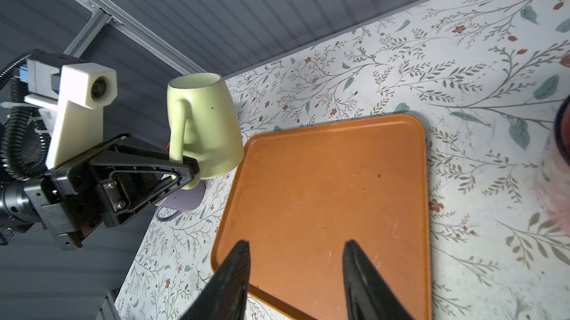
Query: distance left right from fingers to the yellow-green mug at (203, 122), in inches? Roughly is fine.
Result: left by 4in
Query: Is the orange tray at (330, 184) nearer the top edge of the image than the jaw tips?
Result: yes
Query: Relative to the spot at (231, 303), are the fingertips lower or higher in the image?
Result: higher
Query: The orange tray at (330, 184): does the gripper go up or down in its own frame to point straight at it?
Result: down
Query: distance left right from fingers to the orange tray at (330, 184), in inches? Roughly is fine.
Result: right by 2in
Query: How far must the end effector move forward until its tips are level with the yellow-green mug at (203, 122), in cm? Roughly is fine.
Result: approx. 13cm
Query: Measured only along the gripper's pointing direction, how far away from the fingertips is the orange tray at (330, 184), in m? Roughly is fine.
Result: approx. 0.21m
